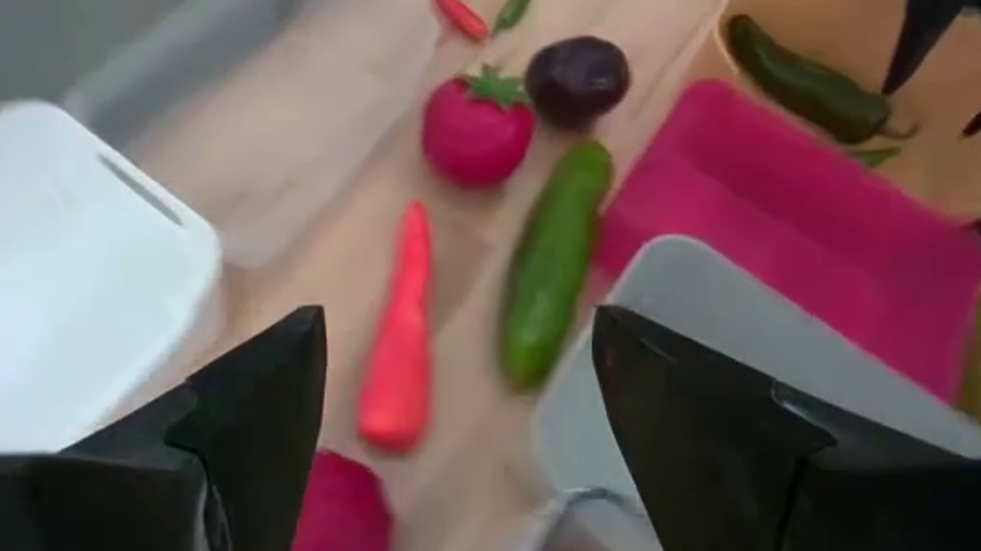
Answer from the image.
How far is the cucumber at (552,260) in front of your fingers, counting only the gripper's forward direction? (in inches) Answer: About 8.0 in.
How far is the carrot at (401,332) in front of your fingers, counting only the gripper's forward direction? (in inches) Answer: About 6.9 in.
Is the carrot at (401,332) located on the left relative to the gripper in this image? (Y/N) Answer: Y.
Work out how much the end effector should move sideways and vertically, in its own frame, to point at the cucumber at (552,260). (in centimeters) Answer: Right: 6.9 cm, then down: 6.9 cm.
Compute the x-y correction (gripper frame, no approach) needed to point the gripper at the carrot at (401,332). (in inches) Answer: Left: 0.5 in, then down: 3.8 in.
